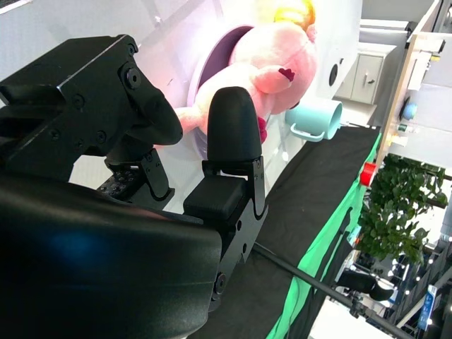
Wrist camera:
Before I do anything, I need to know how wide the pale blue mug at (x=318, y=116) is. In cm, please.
11.0 centimeters
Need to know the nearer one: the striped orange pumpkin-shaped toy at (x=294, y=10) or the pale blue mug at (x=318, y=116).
the striped orange pumpkin-shaped toy
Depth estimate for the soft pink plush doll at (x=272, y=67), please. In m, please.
0.271 meters
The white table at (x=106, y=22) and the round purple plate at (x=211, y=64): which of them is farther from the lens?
the round purple plate
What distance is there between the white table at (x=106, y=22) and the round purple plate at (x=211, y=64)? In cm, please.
13.8 centimeters
